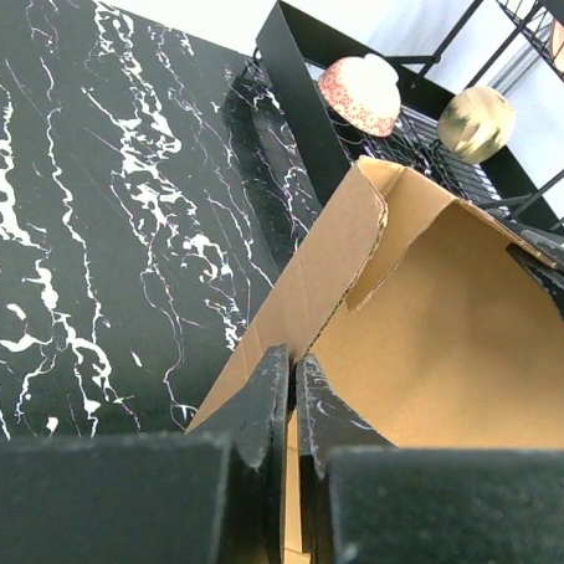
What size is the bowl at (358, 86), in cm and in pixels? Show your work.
Real size ≈ 10.1 cm
Opposite edges: (337, 62), (396, 121)
Size in the image = √((396 - 337)² + (121 - 62)²) = 83 px
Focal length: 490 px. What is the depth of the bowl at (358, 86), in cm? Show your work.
Depth = focal length × real size / size in the image = 490 × 10.1 / 83 = 59.6 cm
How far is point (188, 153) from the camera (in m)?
0.424
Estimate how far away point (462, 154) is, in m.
0.692
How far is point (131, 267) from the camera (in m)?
0.322
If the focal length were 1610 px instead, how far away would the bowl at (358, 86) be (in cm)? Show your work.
Depth = focal length × real size / size in the image = 1610 × 10.1 / 83 = 195.9 cm
